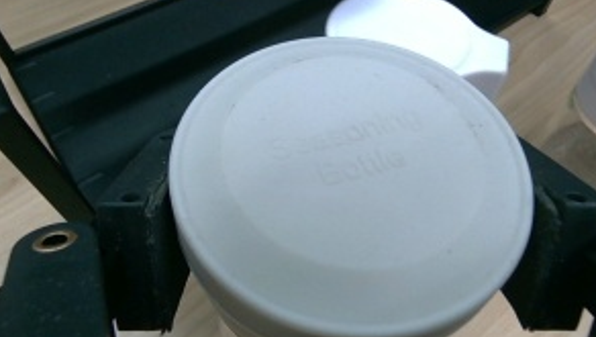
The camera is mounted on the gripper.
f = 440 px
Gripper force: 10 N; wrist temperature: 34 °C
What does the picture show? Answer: A round white lid embossed with "Seasoning Bottle" sits between dark gripper jaws, with another white object and a dark tray-like object behind it.
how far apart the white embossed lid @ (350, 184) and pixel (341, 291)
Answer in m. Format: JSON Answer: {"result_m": 0.018}
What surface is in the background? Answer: It is a light brown surface with a wood-grain look.
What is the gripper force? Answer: The gripper force is 10 N.
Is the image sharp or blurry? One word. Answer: Blurry
